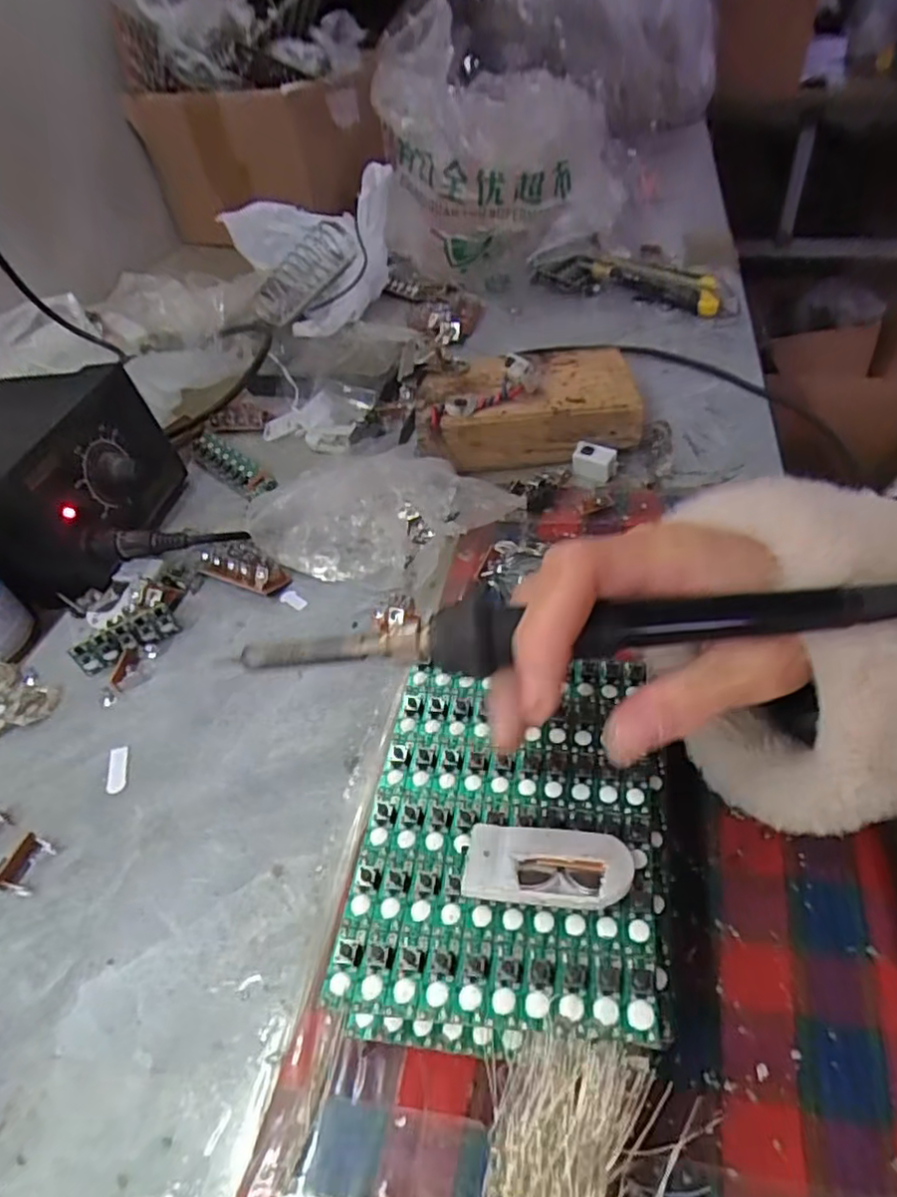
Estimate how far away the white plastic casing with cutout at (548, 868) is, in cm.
20.6
